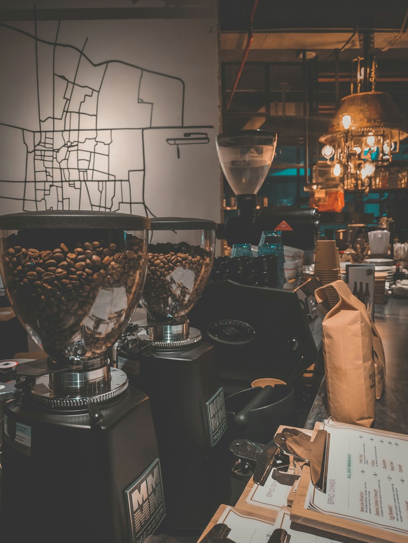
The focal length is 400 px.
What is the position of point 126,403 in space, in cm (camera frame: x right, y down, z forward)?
(-10, 17, 51)

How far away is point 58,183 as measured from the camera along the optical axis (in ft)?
9.03

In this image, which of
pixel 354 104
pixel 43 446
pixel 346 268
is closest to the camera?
pixel 43 446

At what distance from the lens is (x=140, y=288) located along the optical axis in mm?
619

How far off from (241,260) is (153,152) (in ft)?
6.02

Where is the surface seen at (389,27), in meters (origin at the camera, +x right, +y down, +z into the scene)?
(1.44, -1.90, 3.08)

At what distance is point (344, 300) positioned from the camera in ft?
2.58

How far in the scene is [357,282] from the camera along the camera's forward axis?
4.76ft

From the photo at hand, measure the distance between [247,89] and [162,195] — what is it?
12.8 feet

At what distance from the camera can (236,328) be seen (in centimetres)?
105

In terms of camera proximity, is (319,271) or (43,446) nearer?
(43,446)

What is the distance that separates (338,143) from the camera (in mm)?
4426

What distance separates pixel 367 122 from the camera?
11.4 feet

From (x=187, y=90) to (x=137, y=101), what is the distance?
1.13 ft

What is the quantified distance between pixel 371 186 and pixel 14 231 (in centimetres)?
640

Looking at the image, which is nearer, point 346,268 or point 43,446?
point 43,446

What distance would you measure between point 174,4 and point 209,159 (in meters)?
1.00

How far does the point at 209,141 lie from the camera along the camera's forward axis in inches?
105

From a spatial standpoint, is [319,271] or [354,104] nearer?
[319,271]

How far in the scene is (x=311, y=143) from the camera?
6.36m

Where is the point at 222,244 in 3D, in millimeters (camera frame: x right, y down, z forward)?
(164, -233, 3428)

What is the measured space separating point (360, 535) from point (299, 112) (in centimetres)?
672

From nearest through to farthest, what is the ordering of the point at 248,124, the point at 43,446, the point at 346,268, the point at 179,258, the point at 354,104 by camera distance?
the point at 43,446 < the point at 179,258 < the point at 346,268 < the point at 354,104 < the point at 248,124
